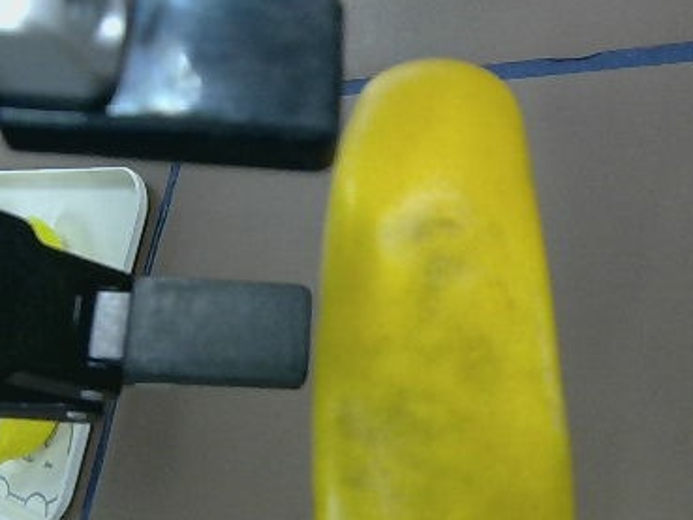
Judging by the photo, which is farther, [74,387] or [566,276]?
[566,276]

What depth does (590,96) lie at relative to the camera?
1.387ft

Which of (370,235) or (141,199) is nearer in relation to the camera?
(370,235)

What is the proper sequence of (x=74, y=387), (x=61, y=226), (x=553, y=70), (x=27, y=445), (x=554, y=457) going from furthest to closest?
(x=61, y=226) > (x=27, y=445) > (x=553, y=70) > (x=74, y=387) > (x=554, y=457)

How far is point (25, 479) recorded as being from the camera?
2.089 feet

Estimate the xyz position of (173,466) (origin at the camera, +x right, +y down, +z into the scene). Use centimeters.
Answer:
(-10.8, 12.9, 54.2)

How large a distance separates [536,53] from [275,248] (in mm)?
194

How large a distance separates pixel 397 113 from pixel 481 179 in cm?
1.9

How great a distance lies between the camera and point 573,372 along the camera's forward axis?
39.0 centimetres

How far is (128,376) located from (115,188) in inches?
19.28

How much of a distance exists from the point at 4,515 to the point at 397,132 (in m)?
0.594

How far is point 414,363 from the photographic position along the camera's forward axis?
11.9 centimetres

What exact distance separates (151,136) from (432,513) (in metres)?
0.061

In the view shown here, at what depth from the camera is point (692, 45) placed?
1.300ft

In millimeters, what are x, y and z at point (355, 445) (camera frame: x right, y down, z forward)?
(1, 25, 118)

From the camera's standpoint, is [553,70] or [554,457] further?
[553,70]

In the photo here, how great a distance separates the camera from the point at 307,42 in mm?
100

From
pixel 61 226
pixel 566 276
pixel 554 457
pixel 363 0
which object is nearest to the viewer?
pixel 554 457

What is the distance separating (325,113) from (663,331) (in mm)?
305

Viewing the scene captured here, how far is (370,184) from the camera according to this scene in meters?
0.133

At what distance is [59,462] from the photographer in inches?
24.24

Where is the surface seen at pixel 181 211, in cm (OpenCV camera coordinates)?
(-11.5, -3.4, 60.8)

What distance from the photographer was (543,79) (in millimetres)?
443
